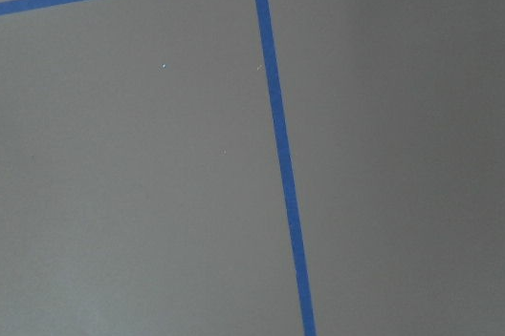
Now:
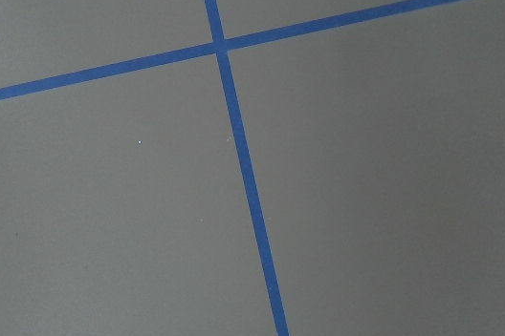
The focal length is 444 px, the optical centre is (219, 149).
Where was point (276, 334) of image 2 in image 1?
[295, 272]
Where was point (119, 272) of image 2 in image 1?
[137, 201]
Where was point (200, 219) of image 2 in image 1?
[223, 150]
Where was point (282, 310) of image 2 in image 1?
[303, 248]
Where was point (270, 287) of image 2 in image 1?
[292, 225]
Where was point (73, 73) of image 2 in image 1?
out of view
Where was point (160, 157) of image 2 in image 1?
[184, 83]
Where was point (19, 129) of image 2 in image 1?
[36, 45]
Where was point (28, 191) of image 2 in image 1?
[44, 112]
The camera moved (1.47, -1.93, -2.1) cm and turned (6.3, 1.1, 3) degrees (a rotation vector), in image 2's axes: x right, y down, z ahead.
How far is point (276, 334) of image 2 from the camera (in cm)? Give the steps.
Match in image 1: (295, 272)
Lens distortion: small
With the camera's turn undone = (295, 272) rotated by (-6.3, -1.1, -3) degrees = (297, 322)
Shift in x = 297 - 276 = 21 px
Pixels from centre = 297 - 219 = 78 px
Depth = (focal length * move right - pixels from centre * move ahead) / shift = (444 * 1.47 - 78 * (-2.1)) / 21 = (652.68 - (-163.8)) / 21 = 816.48 / 21 = 38.9 cm
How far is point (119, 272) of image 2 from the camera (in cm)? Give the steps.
Match in image 1: (137, 201)
Lens distortion: small
With the camera's turn undone = (137, 201) rotated by (-6.3, -1.1, -3) degrees = (131, 256)
Shift in y = 256 - 272 = -16 px
Pixels from centre = 256 - 149 = 107 px
Depth = (focal length * move down - pixels from centre * move ahead) / shift = (444 * (-1.93) - 107 * (-2.1)) / (-16) = (-856.92 - (-224.7)) / (-16) = -632.22 / (-16) = 39.5 cm
